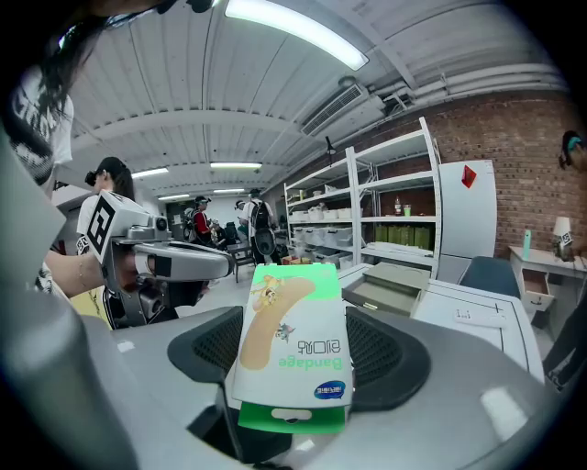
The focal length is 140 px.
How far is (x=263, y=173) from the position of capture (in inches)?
185.44

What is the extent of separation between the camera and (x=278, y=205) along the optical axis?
4478 mm

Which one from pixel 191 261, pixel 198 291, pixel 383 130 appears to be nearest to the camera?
pixel 191 261

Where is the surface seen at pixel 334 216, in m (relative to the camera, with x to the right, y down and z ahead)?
(0.651, -0.356, 2.118)

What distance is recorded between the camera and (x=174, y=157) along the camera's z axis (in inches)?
93.67

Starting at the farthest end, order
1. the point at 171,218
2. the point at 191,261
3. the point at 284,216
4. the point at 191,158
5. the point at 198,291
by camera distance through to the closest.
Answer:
the point at 171,218
the point at 284,216
the point at 191,158
the point at 198,291
the point at 191,261

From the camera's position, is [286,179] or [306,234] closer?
[306,234]

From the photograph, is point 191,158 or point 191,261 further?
point 191,158

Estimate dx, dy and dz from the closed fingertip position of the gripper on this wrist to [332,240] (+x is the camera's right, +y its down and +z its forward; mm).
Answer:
(628, -19, 2025)

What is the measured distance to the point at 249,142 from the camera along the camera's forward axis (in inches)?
103.85

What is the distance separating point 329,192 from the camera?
2.197 m

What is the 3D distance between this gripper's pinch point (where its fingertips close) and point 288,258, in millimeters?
3057

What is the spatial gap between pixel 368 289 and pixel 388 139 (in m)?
2.370

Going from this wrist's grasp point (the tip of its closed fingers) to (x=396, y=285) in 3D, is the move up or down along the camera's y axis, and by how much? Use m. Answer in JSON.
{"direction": "down", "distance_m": 0.114}

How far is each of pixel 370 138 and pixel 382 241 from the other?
68.81 inches

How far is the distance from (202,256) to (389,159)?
2.375 m

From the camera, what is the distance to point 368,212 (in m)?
2.151

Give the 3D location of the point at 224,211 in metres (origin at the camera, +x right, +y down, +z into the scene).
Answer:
(-3.034, -1.203, 5.709)

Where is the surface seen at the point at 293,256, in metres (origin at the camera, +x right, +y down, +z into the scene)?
(0.002, 0.412, 3.185)

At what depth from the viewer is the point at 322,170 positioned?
2.126 metres

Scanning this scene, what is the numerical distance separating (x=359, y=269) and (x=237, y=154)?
3.748m

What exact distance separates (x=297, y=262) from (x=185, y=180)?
461.7 centimetres

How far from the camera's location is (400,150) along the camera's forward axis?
1.254m

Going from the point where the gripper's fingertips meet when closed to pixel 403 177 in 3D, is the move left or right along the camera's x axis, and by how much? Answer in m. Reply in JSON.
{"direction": "right", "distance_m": 1.113}

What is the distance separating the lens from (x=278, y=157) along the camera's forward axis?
3608mm

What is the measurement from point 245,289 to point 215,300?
1.650 feet

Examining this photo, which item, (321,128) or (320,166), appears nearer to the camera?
(321,128)
